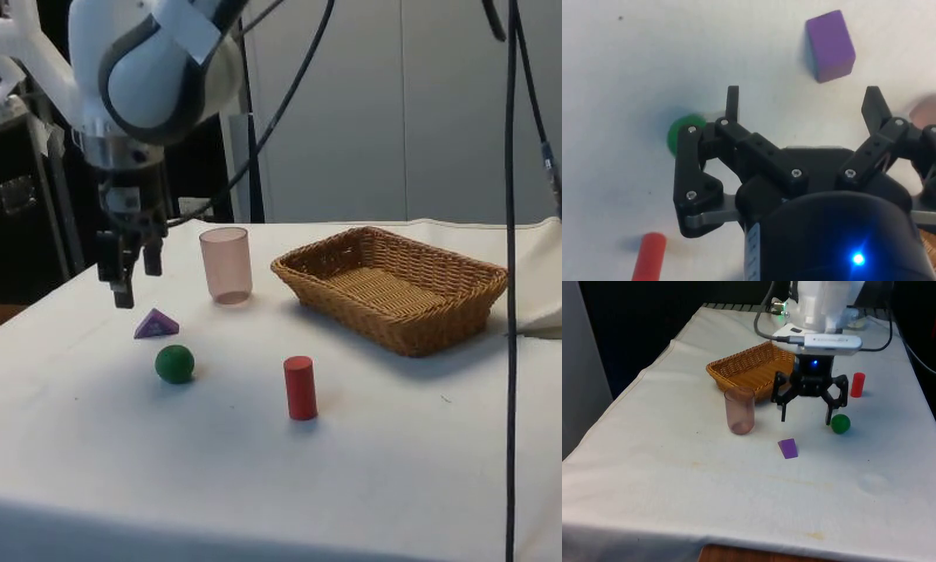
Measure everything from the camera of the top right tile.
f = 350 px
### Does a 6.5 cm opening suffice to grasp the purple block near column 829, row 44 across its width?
Yes

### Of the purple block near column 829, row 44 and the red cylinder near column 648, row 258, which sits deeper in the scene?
The red cylinder

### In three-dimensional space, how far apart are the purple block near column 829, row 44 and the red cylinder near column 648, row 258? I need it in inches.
Approx. 11.6 in

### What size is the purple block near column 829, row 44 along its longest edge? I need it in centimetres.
Approx. 5.4 cm

